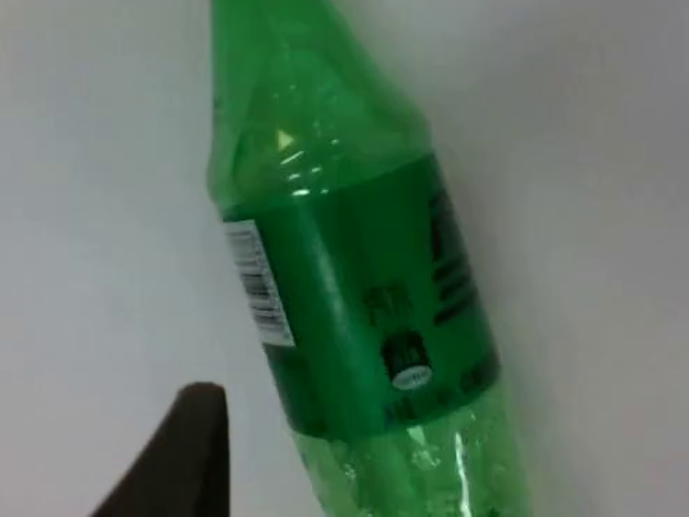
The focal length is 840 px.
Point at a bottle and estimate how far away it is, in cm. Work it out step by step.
Position in the image: (327, 190)
Opposite edges: (228, 233), (437, 169)
Span in the image = √((437 - 228)² + (233 - 169)²) = 219 px
Real span ≈ 5.5 cm
Depth = focal length × real span / span in the image = 840 × 5.5 / 219 = 21.1 cm
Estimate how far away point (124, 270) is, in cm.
25.4
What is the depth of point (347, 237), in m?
0.200
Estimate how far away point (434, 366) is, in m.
0.205
